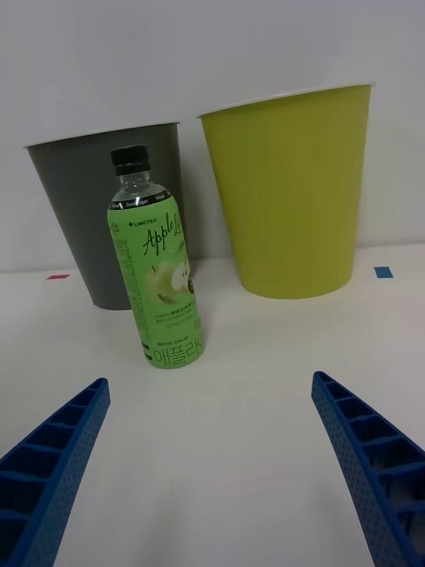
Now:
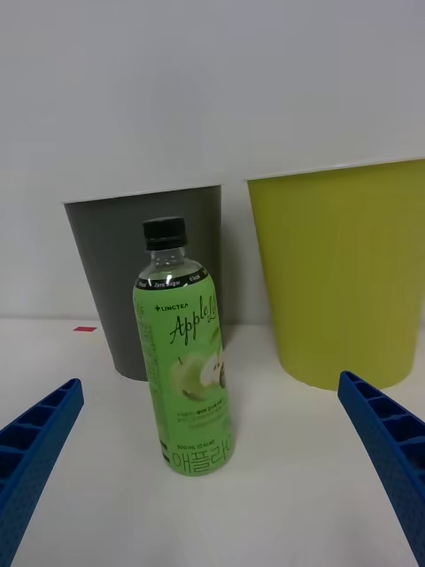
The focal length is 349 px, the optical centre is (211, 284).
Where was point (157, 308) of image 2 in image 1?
[130, 224]
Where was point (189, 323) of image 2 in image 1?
[159, 236]
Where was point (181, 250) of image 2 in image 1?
[146, 174]
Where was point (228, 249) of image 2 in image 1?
[189, 188]
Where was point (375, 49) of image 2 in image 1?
out of view
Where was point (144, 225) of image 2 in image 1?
[112, 153]
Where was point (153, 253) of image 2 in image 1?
[122, 178]
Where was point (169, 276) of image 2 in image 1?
[138, 197]
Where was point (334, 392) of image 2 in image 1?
[287, 300]
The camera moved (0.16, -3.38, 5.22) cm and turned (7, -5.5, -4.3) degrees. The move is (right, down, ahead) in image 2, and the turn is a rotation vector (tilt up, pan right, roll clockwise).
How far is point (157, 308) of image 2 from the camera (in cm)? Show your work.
Match in image 1: (130, 224)
Lens distortion: small
With the camera's turn undone = (130, 224) rotated by (-7, 5.5, 4.3) degrees = (169, 263)
Disparity in y = 263 − 308 = -45 px
Pixels from centre = 263 − 284 = -21 px
Depth = (focal length × move down − pixels from centre × move ahead) / disparity = (349 × (-3.38) − (-21) × 5.22) / (-45) = (-1179.62 − (-109.62)) / (-45) = -1070 / (-45) = 23.8 cm
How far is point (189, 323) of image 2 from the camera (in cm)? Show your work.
Match in image 1: (159, 236)
Lens distortion: small
With the camera's turn undone = (159, 236) rotated by (-7, 5.5, 4.3) degrees = (195, 277)
Disparity in y = 277 − 323 = -46 px
Pixels from centre = 277 − 284 = -7 px
Depth = (focal length × move down − pixels from centre × move ahead) / disparity = (349 × (-3.38) − (-7) × 5.22) / (-46) = (-1179.62 − (-36.54)) / (-46) = -1143.08 / (-46) = 24.8 cm
